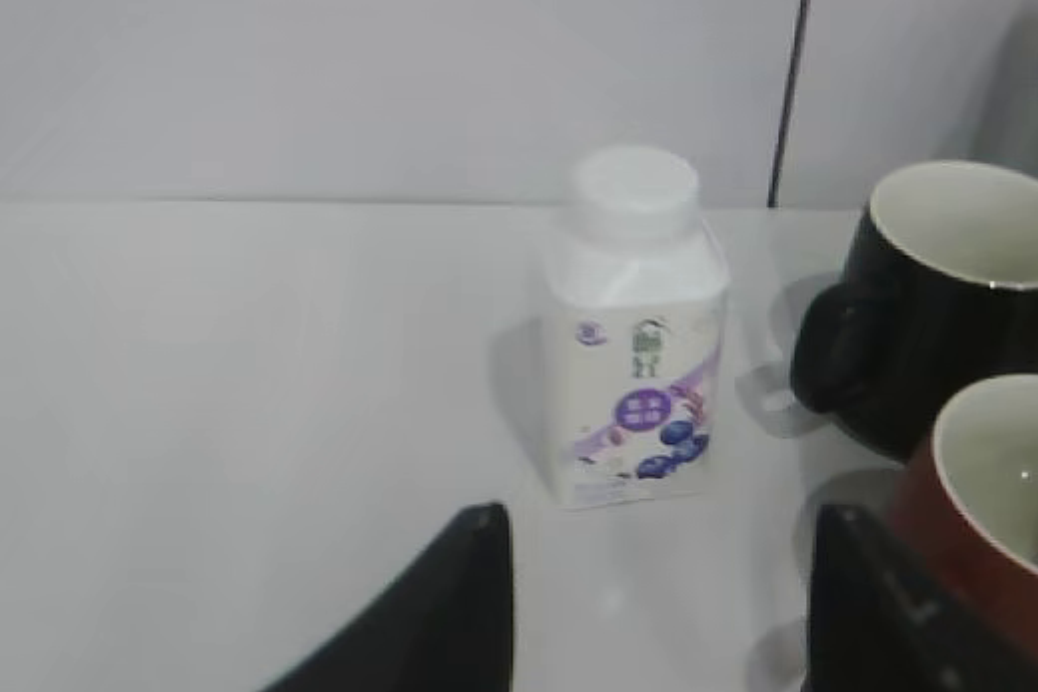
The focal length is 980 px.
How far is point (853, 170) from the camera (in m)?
0.509
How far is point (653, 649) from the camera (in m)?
0.308
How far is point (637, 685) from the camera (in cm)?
29.8
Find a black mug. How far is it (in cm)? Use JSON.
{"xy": [965, 286], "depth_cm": 33.0}
